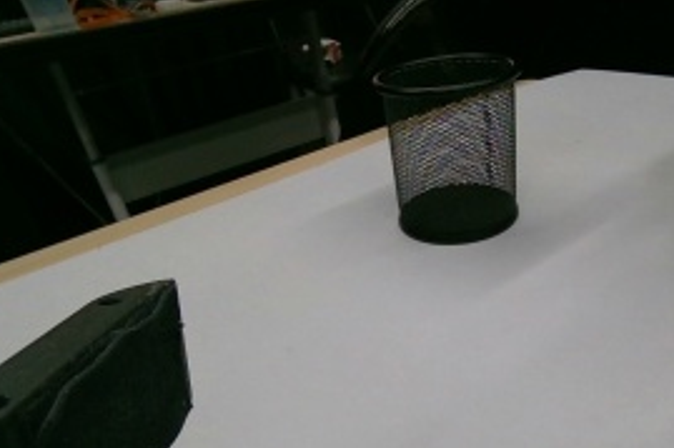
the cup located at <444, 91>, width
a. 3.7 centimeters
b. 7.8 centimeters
b.
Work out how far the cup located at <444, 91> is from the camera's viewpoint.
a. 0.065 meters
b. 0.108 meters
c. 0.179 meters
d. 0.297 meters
d.
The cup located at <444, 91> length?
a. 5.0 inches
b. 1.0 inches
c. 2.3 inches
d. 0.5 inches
a.
